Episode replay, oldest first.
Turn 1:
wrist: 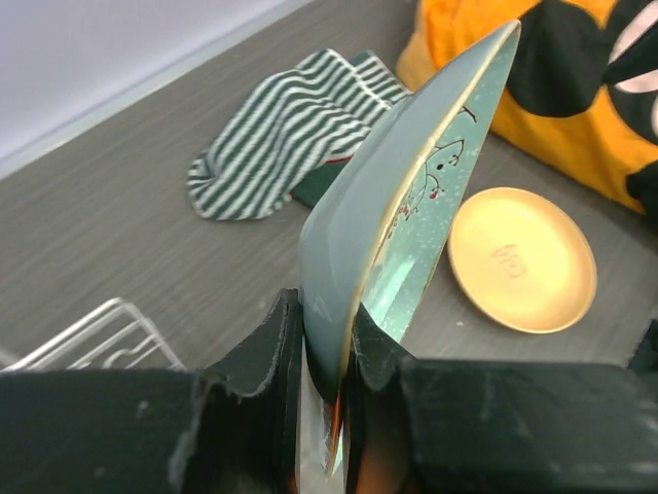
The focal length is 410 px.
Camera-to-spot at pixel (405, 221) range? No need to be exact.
0.19m
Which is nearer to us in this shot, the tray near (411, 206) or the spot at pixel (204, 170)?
the tray near (411, 206)
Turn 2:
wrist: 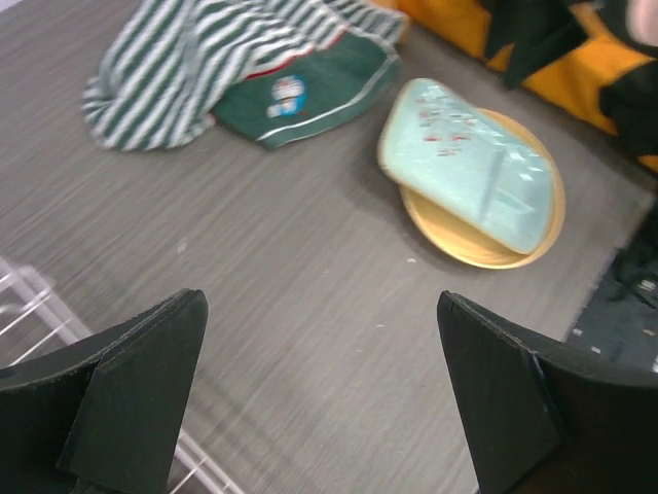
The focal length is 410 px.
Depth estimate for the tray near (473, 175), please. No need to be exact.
0.46m
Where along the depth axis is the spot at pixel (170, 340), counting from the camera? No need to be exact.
0.11m
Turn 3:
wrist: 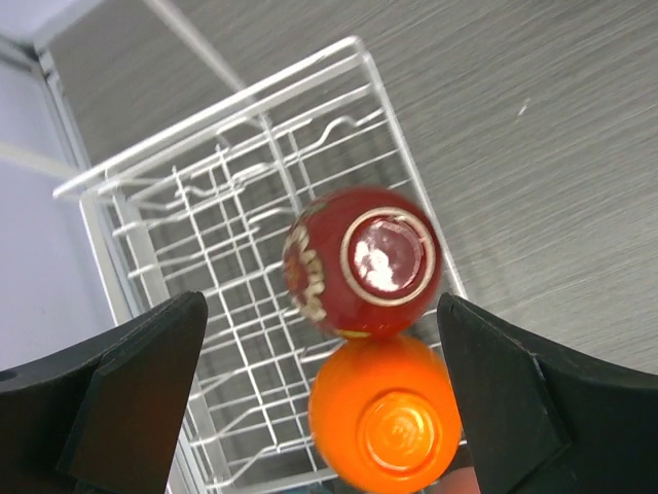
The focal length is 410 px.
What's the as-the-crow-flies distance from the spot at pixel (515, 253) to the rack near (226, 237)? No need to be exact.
0.26m
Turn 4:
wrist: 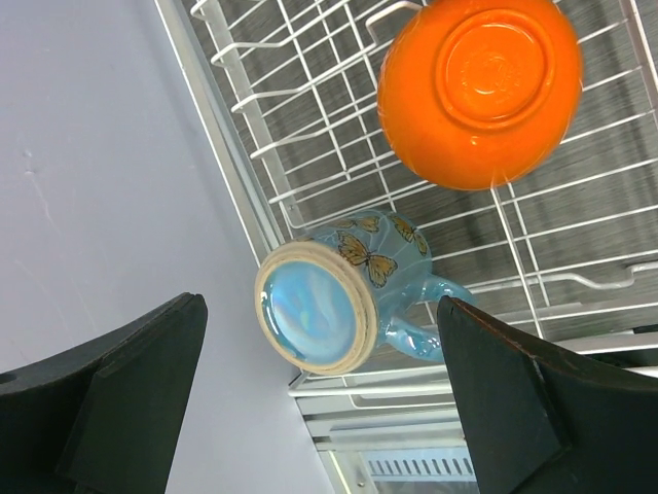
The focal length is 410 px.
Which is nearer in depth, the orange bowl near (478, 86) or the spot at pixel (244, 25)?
the orange bowl near (478, 86)
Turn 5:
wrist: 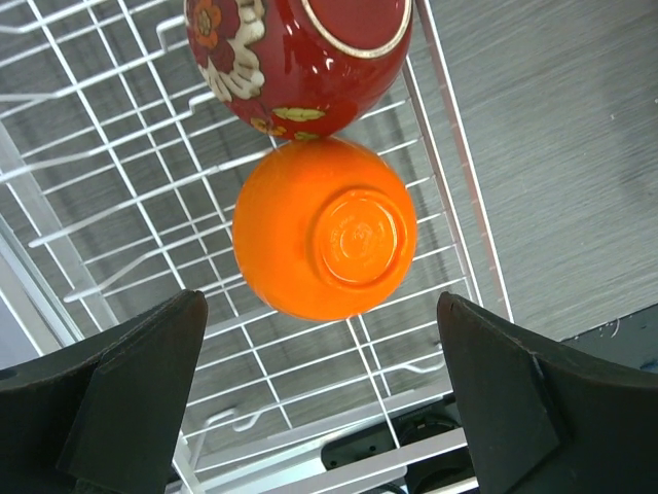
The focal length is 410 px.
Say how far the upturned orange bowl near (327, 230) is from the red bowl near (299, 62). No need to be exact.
0.08m
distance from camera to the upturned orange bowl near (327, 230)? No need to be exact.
0.20m
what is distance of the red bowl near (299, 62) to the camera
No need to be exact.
0.17m
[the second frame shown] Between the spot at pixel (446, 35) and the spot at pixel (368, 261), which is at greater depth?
the spot at pixel (446, 35)
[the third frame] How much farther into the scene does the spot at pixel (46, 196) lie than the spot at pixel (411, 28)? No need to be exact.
0.11m
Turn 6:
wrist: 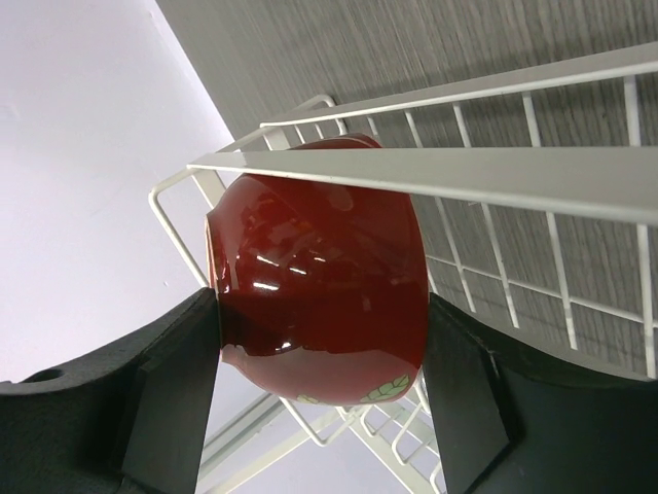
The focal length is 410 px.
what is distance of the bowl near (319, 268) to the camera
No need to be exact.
0.12m
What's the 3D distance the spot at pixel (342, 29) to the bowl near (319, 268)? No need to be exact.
0.17m
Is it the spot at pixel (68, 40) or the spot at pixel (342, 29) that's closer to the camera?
the spot at pixel (342, 29)
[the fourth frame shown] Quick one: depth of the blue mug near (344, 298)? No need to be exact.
0.22m
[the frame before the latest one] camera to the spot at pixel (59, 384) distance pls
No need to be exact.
0.07m
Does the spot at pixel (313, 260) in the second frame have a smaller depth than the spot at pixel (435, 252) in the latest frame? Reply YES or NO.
NO
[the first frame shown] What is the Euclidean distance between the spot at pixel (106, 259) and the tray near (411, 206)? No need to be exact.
0.40m
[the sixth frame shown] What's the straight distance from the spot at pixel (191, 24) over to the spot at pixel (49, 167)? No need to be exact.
0.24m
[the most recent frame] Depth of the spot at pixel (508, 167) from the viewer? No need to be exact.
0.06m
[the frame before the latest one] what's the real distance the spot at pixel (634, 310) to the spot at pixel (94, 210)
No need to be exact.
0.47m
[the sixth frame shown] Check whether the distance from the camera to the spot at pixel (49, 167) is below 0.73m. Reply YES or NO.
YES
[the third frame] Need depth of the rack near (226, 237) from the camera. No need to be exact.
0.38m
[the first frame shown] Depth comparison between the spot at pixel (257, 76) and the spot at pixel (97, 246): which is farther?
the spot at pixel (257, 76)
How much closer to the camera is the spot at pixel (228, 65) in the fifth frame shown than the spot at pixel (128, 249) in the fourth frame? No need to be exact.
0.18m
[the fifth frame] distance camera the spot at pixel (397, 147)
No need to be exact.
0.31m
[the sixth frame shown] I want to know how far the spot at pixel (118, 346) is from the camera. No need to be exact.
0.09m
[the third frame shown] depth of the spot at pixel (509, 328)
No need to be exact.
0.10m
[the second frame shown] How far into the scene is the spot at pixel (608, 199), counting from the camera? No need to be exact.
0.52m
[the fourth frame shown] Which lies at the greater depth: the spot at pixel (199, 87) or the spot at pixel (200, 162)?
the spot at pixel (200, 162)
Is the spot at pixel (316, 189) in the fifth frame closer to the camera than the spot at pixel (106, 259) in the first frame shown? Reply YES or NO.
YES
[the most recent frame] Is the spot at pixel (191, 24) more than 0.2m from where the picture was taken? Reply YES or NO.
YES
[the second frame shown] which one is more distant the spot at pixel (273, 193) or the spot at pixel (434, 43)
the spot at pixel (434, 43)
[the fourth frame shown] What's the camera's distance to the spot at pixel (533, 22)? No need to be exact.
0.19m
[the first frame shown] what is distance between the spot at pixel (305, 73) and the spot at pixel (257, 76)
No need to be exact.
0.08m
